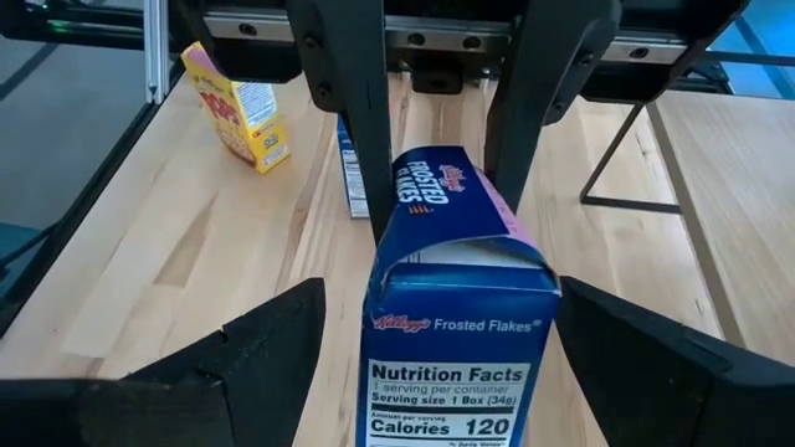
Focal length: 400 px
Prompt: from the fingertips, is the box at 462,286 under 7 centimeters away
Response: Yes

